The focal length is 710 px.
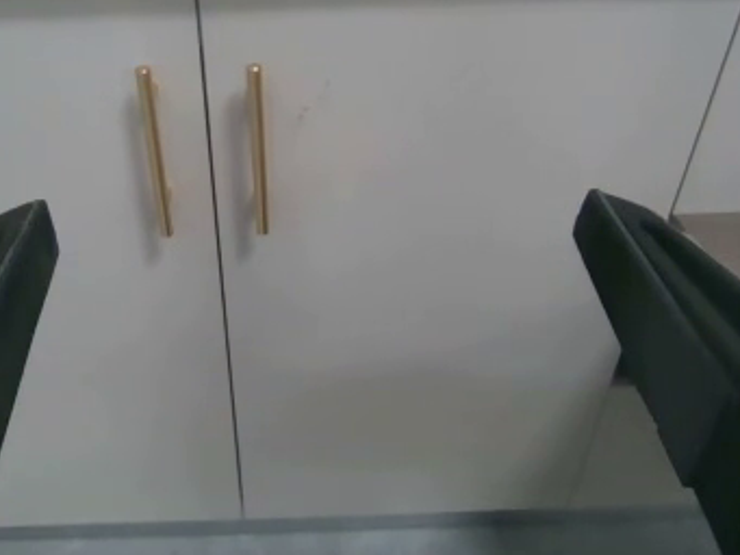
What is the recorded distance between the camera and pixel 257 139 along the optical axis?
524 mm

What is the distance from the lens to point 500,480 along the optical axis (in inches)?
35.12

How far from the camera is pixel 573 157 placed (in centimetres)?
61.4

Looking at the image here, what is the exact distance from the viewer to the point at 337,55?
1.722 ft

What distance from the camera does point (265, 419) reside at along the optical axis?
0.77 metres

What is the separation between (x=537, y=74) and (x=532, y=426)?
0.42m

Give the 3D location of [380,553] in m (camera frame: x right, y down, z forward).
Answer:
(0.009, 0.369, 0.974)

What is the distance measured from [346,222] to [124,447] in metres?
0.38

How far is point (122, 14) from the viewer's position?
0.48 m

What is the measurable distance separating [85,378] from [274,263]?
24.1 centimetres

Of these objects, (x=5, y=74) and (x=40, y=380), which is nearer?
(x=5, y=74)

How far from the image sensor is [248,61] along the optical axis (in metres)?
0.52

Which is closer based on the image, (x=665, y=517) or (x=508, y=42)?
(x=508, y=42)

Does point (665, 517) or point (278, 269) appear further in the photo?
point (665, 517)

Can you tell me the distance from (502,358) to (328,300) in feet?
0.66

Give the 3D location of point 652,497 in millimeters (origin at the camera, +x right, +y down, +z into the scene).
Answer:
(341, 270, 943)

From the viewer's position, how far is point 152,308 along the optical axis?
2.143 feet
